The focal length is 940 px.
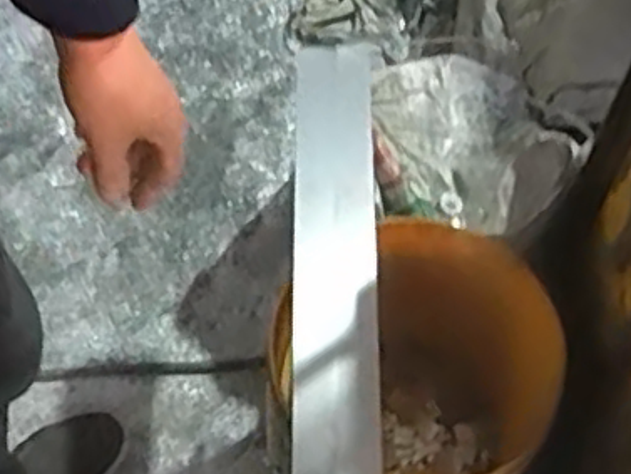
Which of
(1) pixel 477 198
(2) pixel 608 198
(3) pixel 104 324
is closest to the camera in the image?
(2) pixel 608 198

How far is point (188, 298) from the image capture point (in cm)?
132.5

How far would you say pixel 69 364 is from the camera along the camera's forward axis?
1.270 metres

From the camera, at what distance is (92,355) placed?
1.274 meters

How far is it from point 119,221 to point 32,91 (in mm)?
258

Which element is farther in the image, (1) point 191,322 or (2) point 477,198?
(1) point 191,322

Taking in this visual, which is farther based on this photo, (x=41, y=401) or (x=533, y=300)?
(x=41, y=401)

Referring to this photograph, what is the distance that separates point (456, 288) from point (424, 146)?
0.757 feet

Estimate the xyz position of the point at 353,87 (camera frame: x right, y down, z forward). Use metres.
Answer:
(0.040, -0.151, 1.004)

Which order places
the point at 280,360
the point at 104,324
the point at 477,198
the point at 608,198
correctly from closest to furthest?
1. the point at 280,360
2. the point at 608,198
3. the point at 477,198
4. the point at 104,324

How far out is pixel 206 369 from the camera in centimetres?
126.4

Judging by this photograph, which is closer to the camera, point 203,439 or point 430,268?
point 430,268

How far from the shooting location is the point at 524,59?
136.3cm

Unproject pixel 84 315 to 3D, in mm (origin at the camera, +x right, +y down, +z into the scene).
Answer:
(-317, 111, 1294)

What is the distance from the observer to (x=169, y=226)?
1.362 m

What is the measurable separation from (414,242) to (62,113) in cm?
68.6

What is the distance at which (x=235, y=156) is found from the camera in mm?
1437

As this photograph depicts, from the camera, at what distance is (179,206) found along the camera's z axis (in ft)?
4.528

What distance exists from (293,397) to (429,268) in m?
0.261

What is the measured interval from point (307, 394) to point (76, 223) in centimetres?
65.3

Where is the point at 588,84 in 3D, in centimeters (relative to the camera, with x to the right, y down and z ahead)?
(35.2, -19.2, 124.3)

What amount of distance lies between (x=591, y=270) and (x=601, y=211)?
0.205 feet

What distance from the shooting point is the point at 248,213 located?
1.388m
